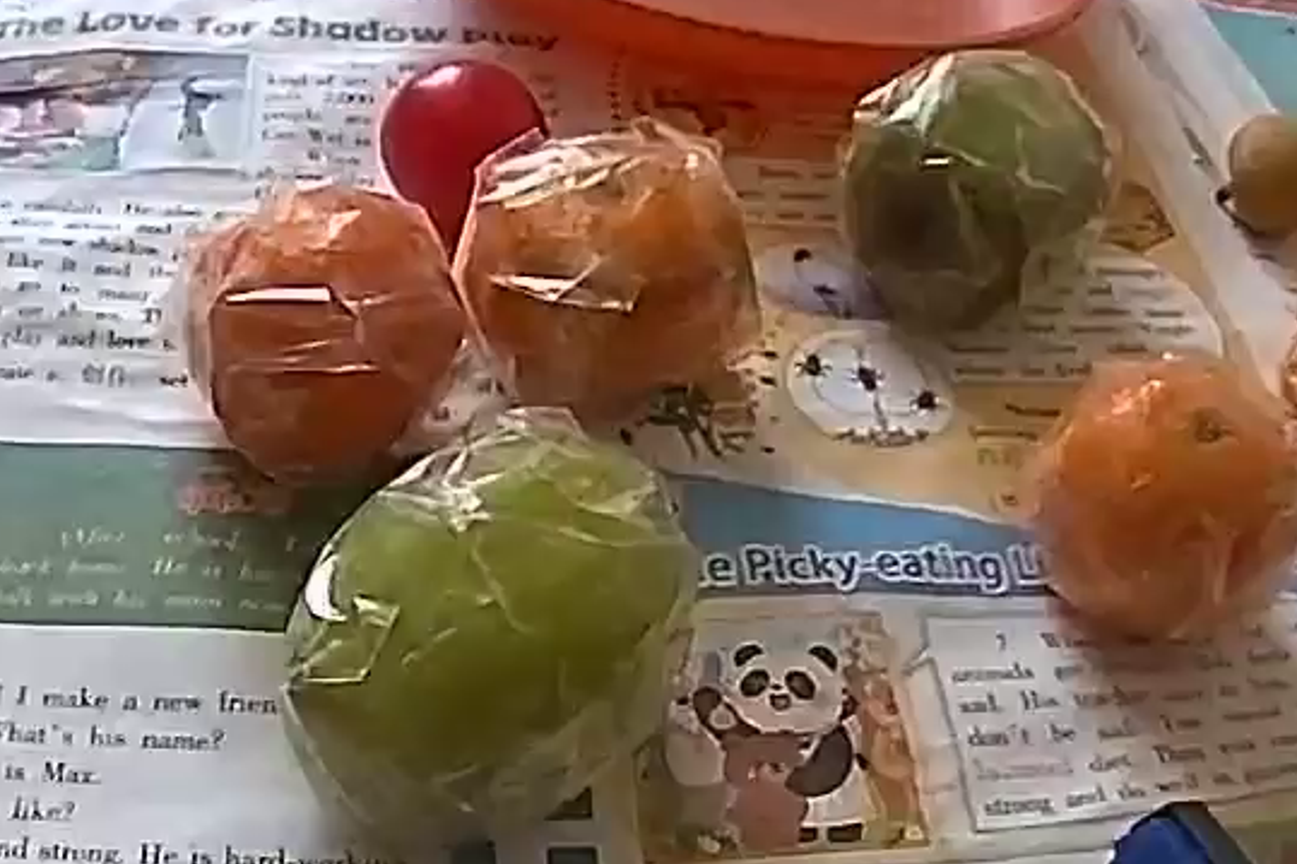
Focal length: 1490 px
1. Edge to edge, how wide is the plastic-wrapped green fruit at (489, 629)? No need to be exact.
Approximately 5 cm.
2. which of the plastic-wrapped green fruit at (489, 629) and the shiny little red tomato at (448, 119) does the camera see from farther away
The shiny little red tomato.
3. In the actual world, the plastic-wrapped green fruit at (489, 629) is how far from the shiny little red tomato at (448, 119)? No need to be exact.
Approximately 11 cm.
